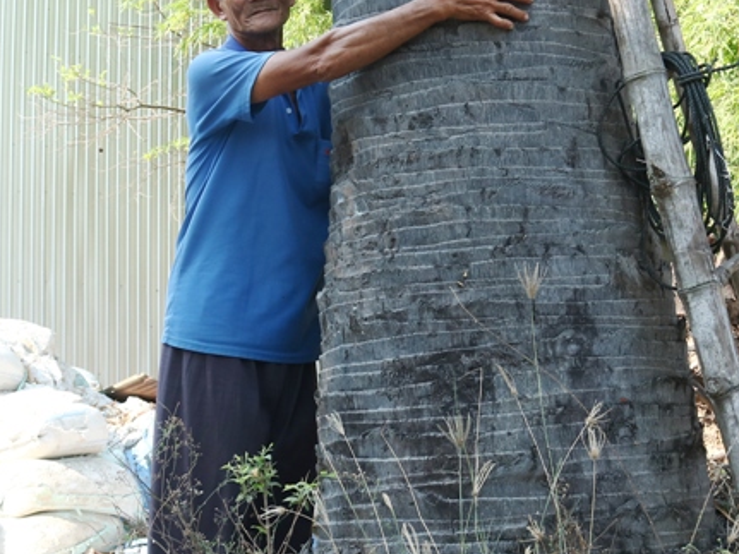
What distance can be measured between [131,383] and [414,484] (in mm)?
8060

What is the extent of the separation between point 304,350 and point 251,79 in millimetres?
610

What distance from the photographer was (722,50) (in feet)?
26.5

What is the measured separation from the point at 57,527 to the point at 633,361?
5.16 m

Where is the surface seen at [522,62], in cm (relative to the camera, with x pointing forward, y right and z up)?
(300, 30, 42)

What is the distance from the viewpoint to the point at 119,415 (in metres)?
9.55

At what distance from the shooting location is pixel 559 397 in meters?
2.88

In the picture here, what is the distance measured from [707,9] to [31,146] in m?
7.39

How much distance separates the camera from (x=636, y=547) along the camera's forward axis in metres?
2.89

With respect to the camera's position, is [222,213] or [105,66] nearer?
[222,213]

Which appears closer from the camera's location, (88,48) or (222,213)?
(222,213)

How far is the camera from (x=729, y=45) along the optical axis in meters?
8.09

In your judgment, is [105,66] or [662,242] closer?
[662,242]

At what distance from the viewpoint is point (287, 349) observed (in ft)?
11.0

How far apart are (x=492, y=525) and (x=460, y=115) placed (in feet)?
2.58

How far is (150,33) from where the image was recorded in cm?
1483

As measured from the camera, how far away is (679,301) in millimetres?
3447

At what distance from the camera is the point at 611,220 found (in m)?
3.00

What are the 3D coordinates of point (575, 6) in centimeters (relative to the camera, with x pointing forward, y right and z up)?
(308, 41, 55)

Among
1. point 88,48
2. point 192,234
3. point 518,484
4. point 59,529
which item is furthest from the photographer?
point 88,48

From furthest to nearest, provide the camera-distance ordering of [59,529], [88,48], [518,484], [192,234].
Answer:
1. [88,48]
2. [59,529]
3. [192,234]
4. [518,484]

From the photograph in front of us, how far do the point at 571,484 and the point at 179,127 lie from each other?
12648mm

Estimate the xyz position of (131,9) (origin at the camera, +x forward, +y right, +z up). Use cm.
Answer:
(1451, -227, 255)
